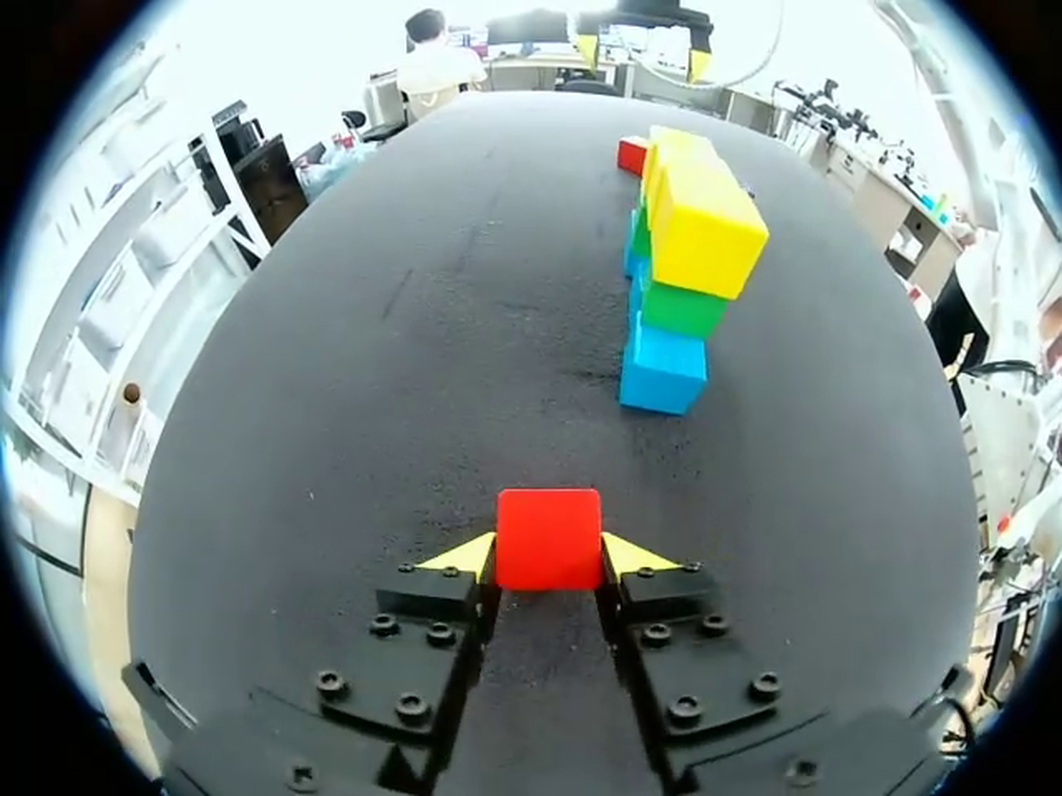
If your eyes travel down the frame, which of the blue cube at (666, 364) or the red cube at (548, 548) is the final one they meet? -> The red cube.
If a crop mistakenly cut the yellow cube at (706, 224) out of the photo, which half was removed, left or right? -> Right.
